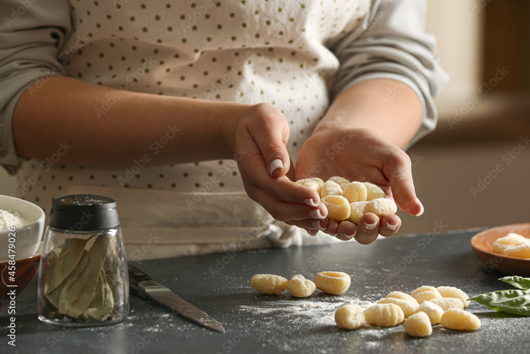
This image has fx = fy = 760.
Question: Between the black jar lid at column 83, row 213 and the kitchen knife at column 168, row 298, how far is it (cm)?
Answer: 11.7cm

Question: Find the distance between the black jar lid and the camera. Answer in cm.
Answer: Close to 58.4cm.

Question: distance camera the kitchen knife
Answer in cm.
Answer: The kitchen knife sits about 65.2cm away.

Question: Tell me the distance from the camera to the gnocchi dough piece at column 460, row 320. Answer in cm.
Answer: Around 60.2cm.

